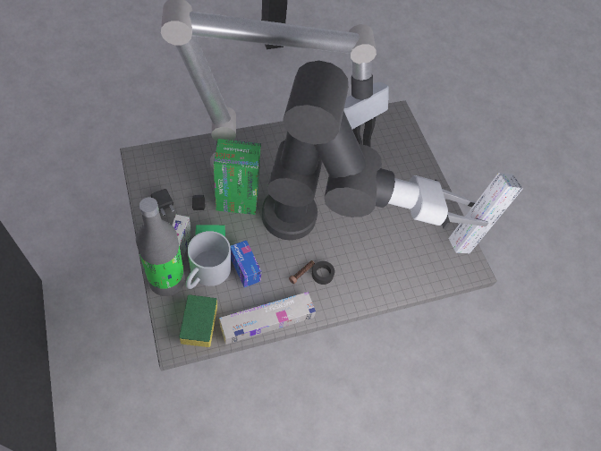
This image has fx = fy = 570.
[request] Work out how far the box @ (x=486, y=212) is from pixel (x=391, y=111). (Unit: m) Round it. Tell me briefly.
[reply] 0.5 meters
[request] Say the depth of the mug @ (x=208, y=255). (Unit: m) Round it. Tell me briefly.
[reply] 1.3 meters or so.
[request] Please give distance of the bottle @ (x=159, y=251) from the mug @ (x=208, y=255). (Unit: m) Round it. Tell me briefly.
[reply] That's roughly 0.2 meters.
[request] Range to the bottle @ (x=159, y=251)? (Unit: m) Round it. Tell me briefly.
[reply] Roughly 1.0 meters.
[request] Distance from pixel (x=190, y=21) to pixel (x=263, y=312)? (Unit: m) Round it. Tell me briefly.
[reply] Around 0.6 meters.
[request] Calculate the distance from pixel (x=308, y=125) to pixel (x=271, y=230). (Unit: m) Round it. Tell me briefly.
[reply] Approximately 0.4 meters.
